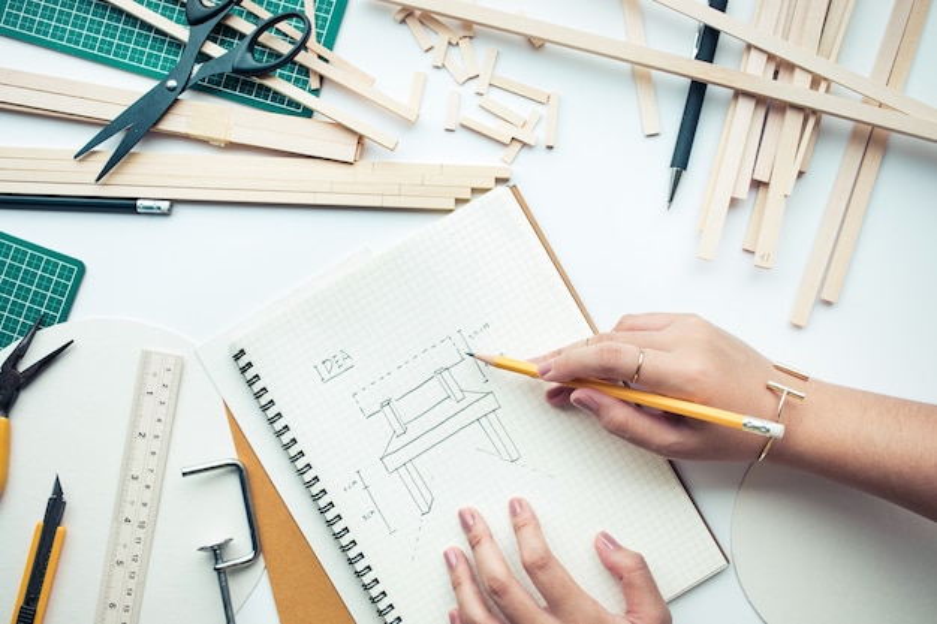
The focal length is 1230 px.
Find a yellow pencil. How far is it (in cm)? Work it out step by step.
Position in the image: (648, 398)
Edge pixels: (469, 353), (783, 431)
Apparent span = sqrt((783 - 469)^2 + (431 - 353)^2) = 324 px
Actual span: about 17.8 cm
Depth = focal length * actual span / apparent span = 1230 * 17.8 / 324 = 67.6 cm
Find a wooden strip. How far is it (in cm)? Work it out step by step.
Position in the image: (325, 68)
Edge pixels: (229, 15), (415, 118)
Apparent span = sqrt((415 - 229)^2 + (118 - 15)^2) = 213 px
Actual span: about 13.0 cm
Depth = focal length * actual span / apparent span = 1230 * 13.0 / 213 = 75.1 cm
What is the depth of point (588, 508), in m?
0.735
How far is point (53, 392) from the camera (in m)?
0.747
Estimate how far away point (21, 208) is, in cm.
75.0
